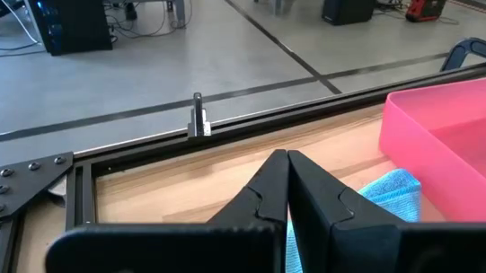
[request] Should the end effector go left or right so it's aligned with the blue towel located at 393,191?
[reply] Right, I think.
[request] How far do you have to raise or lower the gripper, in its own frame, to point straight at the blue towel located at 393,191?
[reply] Shift 108 mm down.
